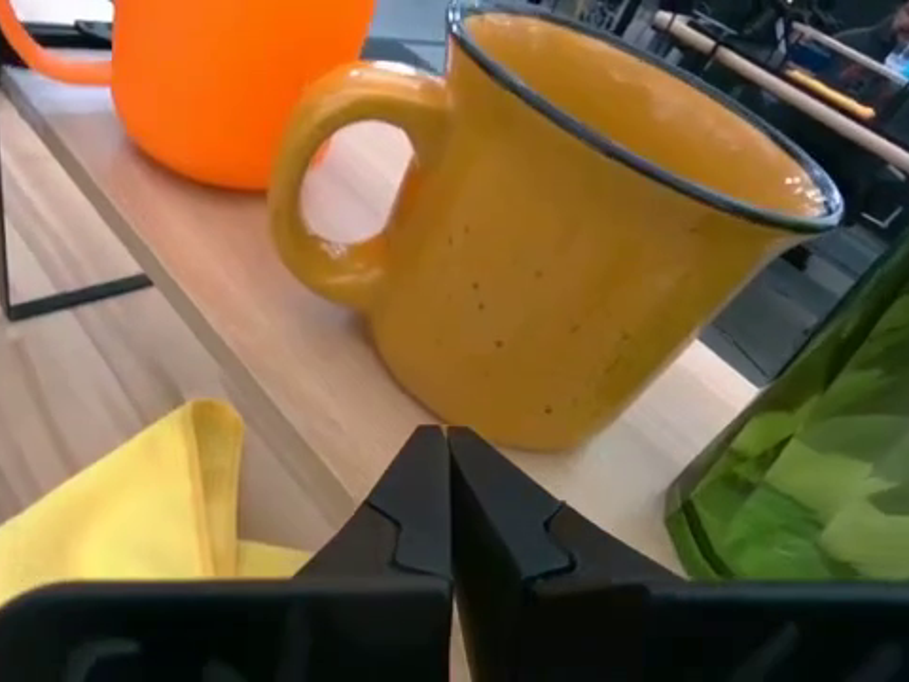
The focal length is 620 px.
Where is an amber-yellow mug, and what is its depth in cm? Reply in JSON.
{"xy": [603, 197], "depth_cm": 13.7}
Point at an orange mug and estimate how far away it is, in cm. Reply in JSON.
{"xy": [207, 74], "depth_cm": 19.7}
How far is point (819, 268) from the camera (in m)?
2.60
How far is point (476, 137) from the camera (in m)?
0.15
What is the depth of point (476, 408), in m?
0.18
